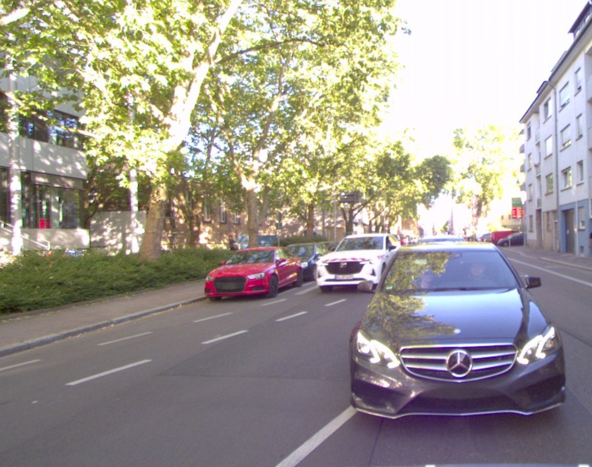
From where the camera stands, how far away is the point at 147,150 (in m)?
15.0

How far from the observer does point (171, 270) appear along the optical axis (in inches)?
653

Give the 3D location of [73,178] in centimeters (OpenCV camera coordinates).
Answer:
(-1215, -321, 3222)

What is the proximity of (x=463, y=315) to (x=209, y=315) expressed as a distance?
8565 millimetres

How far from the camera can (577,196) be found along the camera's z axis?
2413cm

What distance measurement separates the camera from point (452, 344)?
10.8 ft

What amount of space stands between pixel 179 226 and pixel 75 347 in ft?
127

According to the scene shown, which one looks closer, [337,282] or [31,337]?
[31,337]

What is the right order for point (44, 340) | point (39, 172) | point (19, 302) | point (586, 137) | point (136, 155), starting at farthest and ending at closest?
point (39, 172)
point (586, 137)
point (136, 155)
point (19, 302)
point (44, 340)

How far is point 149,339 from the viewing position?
9.41 meters

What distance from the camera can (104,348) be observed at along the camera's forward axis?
355 inches

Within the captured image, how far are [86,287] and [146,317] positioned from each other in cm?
211

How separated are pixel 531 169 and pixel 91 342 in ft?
124

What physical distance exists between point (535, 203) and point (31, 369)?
3757 cm

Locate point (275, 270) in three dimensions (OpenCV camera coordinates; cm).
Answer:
(-33, 105, 1359)

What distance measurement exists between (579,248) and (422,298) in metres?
24.3

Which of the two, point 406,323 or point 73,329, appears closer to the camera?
point 406,323

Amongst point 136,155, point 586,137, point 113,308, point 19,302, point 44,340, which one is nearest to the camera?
point 44,340

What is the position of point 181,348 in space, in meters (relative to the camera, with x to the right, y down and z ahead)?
(-1.66, 1.88, 8.26)

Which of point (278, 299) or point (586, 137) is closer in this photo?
point (278, 299)

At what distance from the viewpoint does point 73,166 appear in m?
32.0

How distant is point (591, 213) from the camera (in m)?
22.0

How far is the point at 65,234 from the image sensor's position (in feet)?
103
